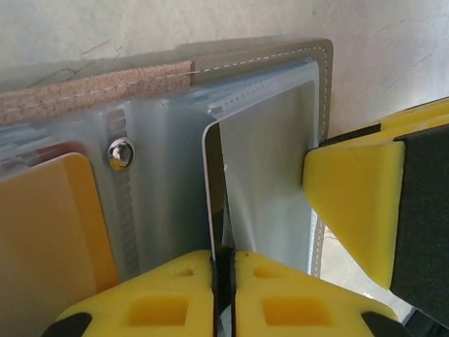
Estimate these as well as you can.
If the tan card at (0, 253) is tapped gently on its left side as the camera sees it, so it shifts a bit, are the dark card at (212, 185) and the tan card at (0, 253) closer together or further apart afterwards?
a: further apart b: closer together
b

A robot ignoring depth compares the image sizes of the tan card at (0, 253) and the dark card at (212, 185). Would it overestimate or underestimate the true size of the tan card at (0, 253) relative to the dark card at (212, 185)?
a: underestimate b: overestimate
b

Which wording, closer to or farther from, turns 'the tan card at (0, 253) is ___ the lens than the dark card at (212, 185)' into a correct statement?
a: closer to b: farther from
a

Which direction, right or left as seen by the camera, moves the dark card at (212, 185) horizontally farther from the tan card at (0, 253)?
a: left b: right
b

